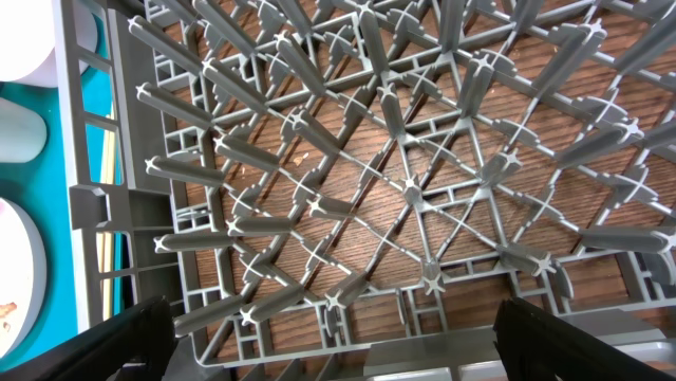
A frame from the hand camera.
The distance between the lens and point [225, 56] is 12.5 inches.
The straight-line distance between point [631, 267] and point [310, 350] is 8.9 inches.
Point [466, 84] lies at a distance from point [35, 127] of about 16.5 inches.
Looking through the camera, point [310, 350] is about 10.3 inches away.
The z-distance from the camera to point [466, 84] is 8.1 inches.
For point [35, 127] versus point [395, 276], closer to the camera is point [395, 276].
